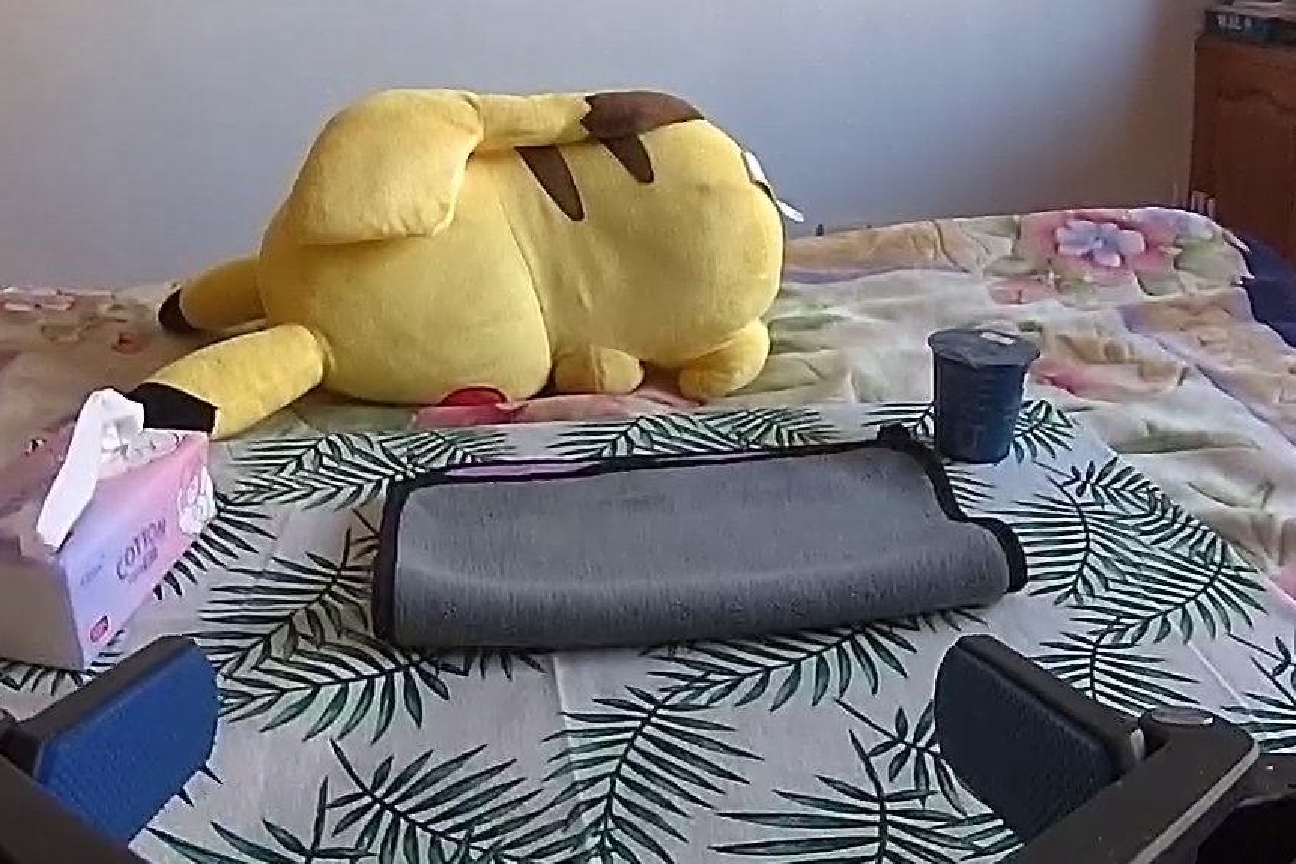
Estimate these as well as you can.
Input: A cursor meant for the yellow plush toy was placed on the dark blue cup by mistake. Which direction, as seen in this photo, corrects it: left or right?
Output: left
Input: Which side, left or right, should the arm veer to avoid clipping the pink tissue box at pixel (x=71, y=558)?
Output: right
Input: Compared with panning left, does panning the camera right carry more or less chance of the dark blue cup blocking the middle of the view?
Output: more
